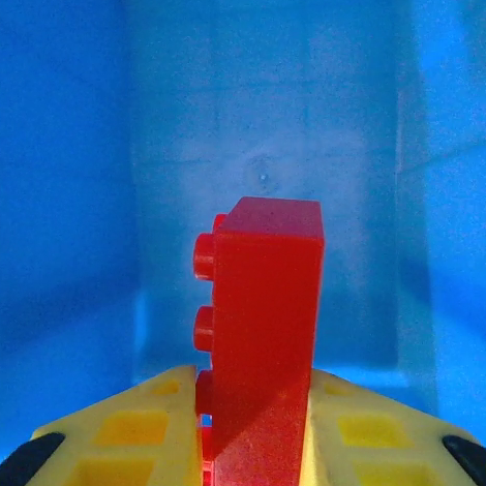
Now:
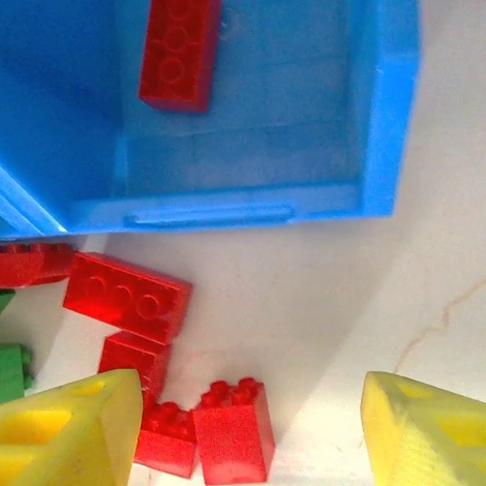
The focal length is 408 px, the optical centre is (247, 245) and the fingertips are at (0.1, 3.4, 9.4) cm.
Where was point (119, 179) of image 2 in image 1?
[140, 345]
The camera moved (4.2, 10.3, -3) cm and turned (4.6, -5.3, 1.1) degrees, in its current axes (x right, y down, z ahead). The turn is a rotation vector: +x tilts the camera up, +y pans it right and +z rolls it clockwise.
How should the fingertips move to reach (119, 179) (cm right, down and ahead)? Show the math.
Match in image 1: (140, 345)
Lens distortion: small
With the camera's turn undone = (140, 345) rotated by (-4.6, 5.3, -1.1) degrees = (180, 380)
Shift in y = 380 - 179 = 201 px
Pixels from centre = 380 - 245 = 135 px
Depth = (focal length * move down - pixels from centre * move ahead) / shift = (408 * 10.3 - 135 * (-3)) / 201 = (4202.4 - (-405)) / 201 = 4607.4 / 201 = 22.9 cm
Right of the camera = (x - centre x) * depth / focal length = (119 - 247) * 22.9 / 408 = -7.2 cm
Down from the camera = (y - centre y) * depth / focal length = (179 - 245) * 22.9 / 408 = -3.7 cm
Offset = (right, down, depth) - fingertips = (-7.2, -3.7, 22.9) - (0.1, 3.4, 9.4) = (-7.3, -7.1, 13.5) cm
Between the fingers? no
